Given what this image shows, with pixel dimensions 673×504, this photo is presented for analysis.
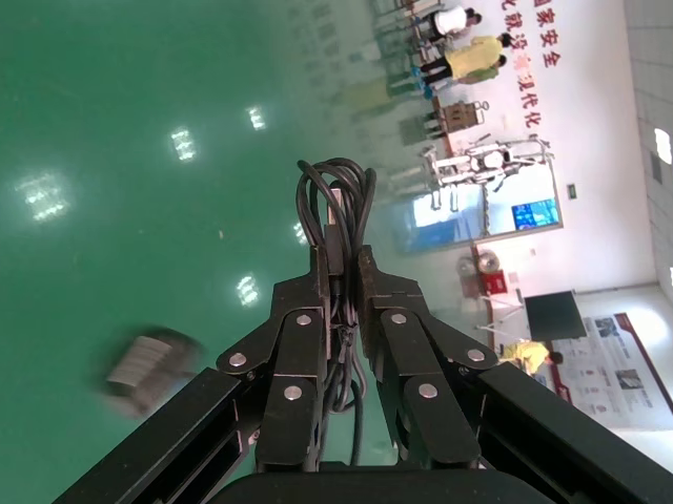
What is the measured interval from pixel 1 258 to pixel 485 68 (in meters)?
6.970

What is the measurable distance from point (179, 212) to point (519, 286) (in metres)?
7.215

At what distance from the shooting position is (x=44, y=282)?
1.093 metres

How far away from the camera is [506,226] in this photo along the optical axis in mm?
7586

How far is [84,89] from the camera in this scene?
4.319 feet

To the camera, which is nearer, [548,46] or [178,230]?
[178,230]

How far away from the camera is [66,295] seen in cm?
114.2

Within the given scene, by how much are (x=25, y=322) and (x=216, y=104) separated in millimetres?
1236

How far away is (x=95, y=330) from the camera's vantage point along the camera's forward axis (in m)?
1.202

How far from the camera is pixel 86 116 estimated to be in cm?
130.2

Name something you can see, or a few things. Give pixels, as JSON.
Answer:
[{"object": "looped mouse cord", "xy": [338, 189]}]

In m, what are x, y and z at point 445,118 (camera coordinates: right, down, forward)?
(1.709, -2.123, 7.373)

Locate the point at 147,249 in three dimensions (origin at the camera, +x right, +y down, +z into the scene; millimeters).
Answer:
(-602, -8, 1428)

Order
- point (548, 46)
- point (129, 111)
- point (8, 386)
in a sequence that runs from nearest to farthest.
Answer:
point (8, 386) < point (129, 111) < point (548, 46)

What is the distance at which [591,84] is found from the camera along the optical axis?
7201 millimetres

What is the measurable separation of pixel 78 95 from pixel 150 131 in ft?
0.916

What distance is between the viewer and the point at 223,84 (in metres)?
2.045

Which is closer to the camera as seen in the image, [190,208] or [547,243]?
[190,208]
